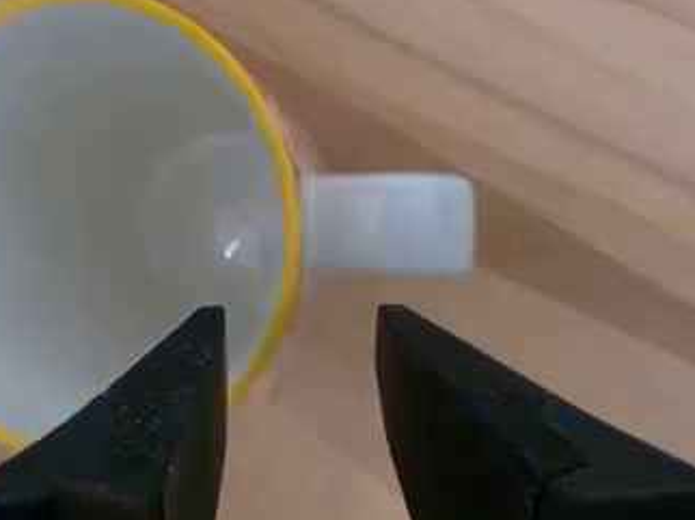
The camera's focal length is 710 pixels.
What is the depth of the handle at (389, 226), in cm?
13.2
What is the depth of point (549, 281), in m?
0.205
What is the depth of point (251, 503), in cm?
22.9
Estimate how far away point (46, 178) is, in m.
0.174
